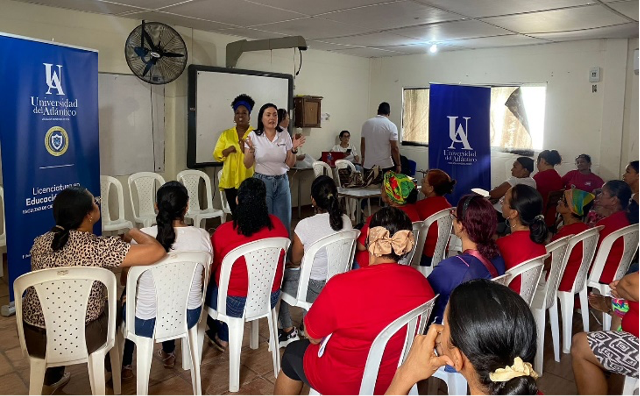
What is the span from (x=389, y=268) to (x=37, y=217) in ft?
9.09

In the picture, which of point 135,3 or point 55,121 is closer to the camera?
point 55,121

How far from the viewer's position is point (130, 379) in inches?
109

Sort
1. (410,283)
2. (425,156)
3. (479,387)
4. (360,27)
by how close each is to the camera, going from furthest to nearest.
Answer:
(425,156)
(360,27)
(410,283)
(479,387)

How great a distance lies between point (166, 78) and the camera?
565 centimetres

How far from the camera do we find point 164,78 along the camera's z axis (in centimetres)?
564

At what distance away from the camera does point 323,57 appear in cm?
808

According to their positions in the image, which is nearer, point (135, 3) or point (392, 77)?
point (135, 3)

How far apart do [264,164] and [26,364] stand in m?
2.30

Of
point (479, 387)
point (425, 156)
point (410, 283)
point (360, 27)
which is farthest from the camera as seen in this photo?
point (425, 156)

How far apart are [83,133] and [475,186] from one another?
407 centimetres

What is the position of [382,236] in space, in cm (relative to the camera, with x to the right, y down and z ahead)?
(25, 16, 208)

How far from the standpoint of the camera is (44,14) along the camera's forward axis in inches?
194

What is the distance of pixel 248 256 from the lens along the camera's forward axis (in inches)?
103

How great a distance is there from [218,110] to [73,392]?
14.2 ft

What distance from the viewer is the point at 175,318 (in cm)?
245

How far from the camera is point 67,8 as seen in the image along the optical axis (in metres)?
5.05

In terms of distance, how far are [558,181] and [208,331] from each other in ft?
12.5

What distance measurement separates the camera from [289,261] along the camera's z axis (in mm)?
3215

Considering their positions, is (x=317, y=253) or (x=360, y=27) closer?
(x=317, y=253)

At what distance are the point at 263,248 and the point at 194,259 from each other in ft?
1.23

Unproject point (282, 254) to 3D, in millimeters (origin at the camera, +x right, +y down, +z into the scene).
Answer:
(-200, 301, 2768)

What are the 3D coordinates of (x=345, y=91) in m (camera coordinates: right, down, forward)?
(0.42, -1.77, 8.64)
